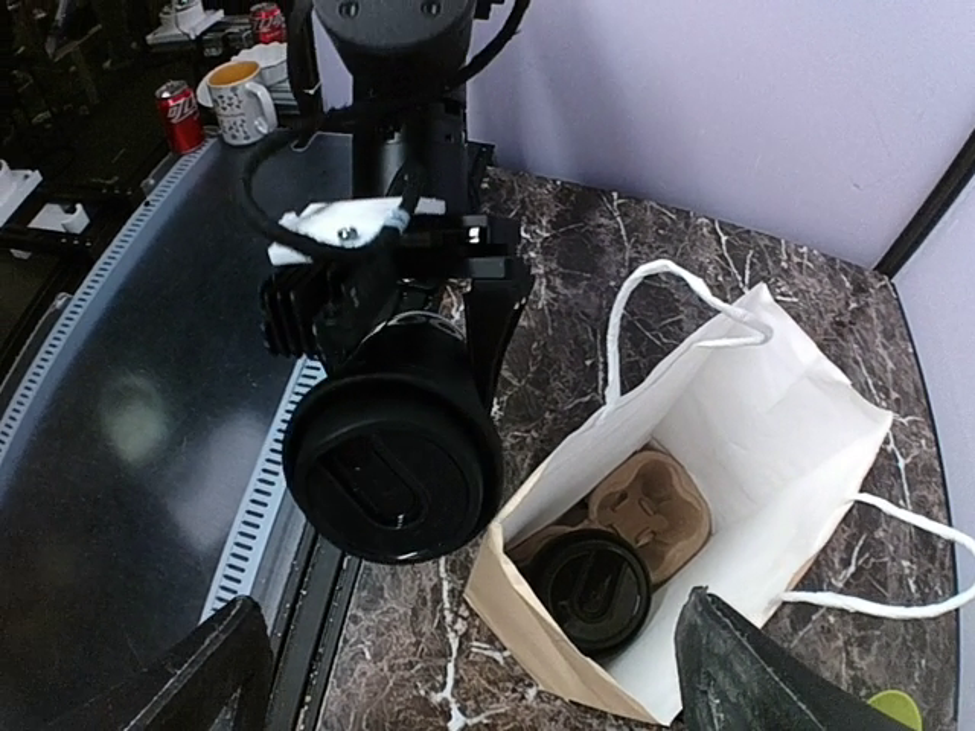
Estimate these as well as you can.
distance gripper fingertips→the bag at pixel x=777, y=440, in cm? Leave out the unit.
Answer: 28.5
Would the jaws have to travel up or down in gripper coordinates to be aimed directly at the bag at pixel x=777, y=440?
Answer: down
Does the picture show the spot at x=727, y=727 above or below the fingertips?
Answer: below
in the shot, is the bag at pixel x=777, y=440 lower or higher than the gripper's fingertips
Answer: higher
